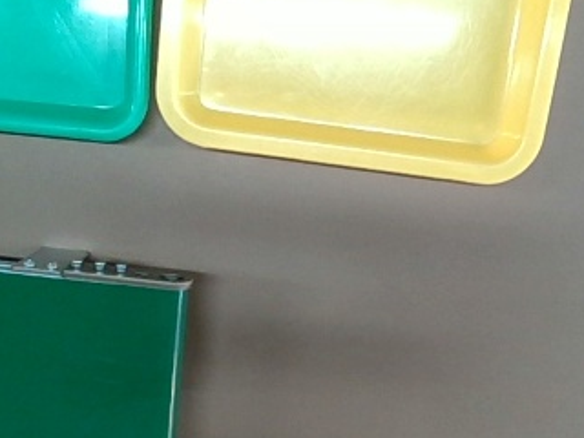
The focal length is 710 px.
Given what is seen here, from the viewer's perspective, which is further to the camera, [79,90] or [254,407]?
[254,407]

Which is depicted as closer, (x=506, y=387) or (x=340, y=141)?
(x=340, y=141)

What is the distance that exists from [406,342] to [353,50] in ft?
0.720

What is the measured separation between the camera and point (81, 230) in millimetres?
527

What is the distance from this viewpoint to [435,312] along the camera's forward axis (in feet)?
1.742

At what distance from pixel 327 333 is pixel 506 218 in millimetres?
159

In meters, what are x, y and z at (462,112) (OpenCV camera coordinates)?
(0.122, -0.076, 0.507)

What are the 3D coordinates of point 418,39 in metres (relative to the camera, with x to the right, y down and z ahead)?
(0.089, -0.125, 0.499)

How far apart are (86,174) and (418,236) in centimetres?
24.6

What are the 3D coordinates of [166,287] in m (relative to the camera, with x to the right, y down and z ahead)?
(-0.081, 0.045, 0.465)

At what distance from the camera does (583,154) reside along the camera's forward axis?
0.509 metres

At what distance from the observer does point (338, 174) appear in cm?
51.6

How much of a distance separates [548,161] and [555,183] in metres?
0.017

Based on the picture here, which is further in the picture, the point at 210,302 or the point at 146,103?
the point at 210,302

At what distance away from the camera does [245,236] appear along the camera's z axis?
1.722ft

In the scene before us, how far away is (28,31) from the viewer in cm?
50.5

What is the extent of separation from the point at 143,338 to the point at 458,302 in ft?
0.768

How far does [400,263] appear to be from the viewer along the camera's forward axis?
1.725 ft

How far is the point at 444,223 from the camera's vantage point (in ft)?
1.705

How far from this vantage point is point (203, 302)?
21.01 inches

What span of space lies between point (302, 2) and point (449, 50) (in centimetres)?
10.8
